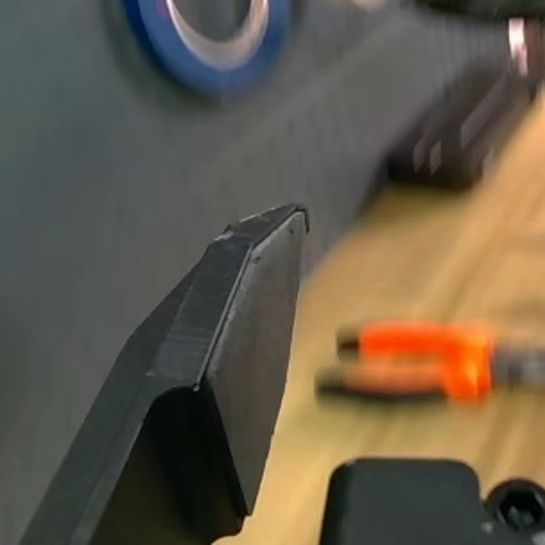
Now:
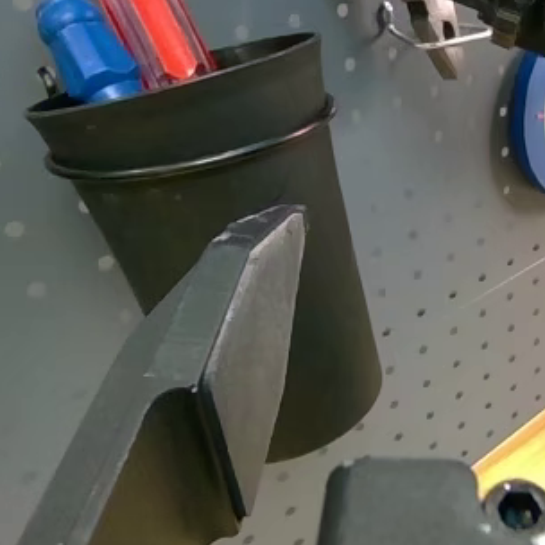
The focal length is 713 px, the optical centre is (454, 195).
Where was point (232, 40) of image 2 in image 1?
out of view
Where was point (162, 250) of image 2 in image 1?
out of view
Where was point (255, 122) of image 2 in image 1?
out of view
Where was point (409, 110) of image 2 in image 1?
out of view
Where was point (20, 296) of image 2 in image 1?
out of view
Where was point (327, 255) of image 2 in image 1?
out of view
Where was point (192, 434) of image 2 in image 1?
on the gripper
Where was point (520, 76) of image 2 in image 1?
out of view
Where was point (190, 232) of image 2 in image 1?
out of view
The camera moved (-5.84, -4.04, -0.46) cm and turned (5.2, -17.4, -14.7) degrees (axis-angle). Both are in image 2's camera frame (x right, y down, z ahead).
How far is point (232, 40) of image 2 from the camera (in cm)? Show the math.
In image 1: out of view, so can't triangulate
Depth by eye: about 28.0 cm
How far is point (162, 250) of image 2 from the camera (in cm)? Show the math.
In image 1: out of view, so can't triangulate
Depth by eye: about 19.0 cm
